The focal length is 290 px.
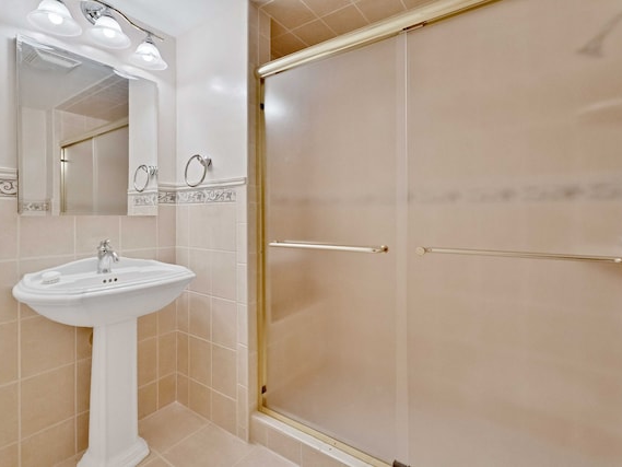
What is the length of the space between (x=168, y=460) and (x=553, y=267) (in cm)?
169

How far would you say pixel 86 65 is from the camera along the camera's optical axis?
1323 mm

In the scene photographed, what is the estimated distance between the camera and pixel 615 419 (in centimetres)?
88

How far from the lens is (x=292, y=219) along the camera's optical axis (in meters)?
1.42

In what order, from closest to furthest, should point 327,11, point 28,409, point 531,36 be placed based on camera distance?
point 531,36 < point 28,409 < point 327,11

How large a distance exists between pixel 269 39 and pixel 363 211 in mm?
1064

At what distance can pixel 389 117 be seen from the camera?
3.86 ft

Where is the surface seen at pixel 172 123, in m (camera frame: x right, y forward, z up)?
(-0.80, 1.67, 0.63)

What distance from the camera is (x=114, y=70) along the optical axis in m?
1.42

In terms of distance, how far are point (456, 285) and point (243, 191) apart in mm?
1010

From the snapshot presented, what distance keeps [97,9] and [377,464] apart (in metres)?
2.29

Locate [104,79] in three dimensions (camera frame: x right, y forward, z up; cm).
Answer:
(-99, 138, 74)

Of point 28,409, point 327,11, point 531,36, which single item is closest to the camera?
point 531,36

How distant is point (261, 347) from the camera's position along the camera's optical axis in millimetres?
1475

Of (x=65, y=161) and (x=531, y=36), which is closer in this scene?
(x=531, y=36)

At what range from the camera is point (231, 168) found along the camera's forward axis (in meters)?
1.47

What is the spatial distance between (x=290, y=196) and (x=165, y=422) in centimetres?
135

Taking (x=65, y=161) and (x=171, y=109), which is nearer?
(x=65, y=161)

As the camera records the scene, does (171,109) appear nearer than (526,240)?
No

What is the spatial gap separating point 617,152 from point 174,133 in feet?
6.18

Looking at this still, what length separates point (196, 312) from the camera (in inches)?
63.2

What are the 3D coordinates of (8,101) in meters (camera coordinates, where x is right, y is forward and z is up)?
(-1.18, 1.11, 0.51)

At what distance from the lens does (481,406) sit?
41.3 inches
